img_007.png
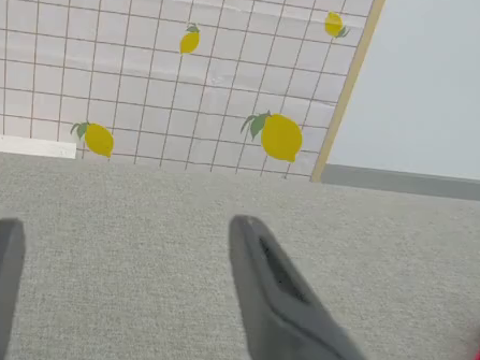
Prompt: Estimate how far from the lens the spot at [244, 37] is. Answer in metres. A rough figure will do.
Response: Approx. 0.92 m.

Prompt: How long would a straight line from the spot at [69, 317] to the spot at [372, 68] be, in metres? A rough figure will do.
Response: Approx. 1.03 m.

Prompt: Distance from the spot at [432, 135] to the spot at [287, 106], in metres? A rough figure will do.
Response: Approx. 0.45 m.

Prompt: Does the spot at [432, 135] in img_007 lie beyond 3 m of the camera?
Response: No.

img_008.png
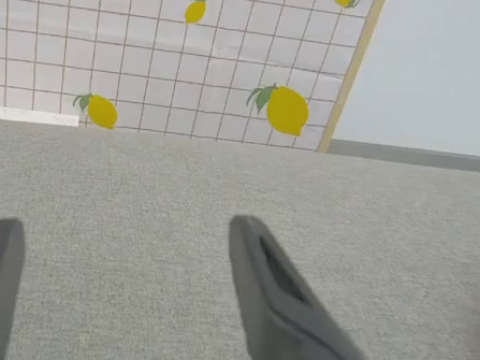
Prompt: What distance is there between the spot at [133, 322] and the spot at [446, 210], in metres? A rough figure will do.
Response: Approx. 0.28 m.

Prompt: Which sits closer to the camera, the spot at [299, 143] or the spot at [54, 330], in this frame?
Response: The spot at [54, 330].

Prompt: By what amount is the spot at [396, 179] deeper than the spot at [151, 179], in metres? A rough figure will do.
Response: Approx. 0.11 m.

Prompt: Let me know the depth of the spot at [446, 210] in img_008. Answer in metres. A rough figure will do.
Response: Approx. 0.44 m.

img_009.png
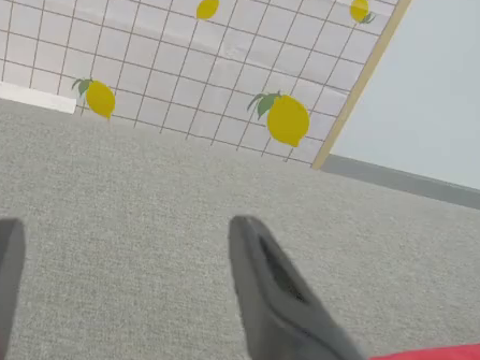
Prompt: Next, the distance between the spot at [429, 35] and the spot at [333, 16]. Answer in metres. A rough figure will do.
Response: Approx. 0.31 m.

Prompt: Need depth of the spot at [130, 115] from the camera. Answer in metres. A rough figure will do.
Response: Approx. 0.93 m.

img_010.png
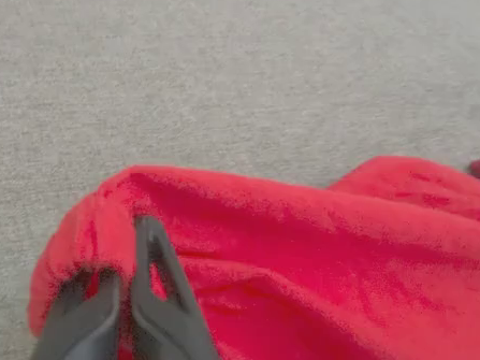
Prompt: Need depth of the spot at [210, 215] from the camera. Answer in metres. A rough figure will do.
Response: Approx. 0.14 m.

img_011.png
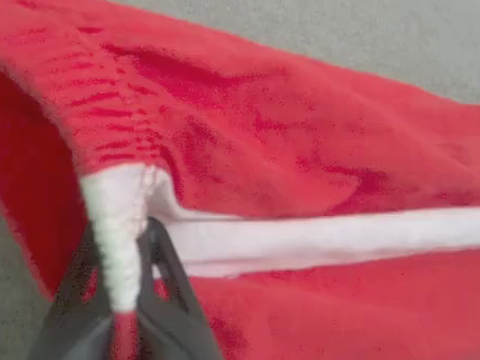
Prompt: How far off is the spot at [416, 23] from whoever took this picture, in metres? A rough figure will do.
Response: Approx. 0.38 m.

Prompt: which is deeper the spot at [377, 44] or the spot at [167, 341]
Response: The spot at [377, 44].

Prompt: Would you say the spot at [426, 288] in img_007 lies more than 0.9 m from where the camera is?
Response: No.

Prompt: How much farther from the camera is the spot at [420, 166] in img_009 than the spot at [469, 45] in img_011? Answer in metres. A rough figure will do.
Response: 0.90 m.

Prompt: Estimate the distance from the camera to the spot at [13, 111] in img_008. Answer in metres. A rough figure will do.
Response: Approx. 0.90 m.

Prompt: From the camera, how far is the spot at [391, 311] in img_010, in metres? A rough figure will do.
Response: Approx. 0.15 m.

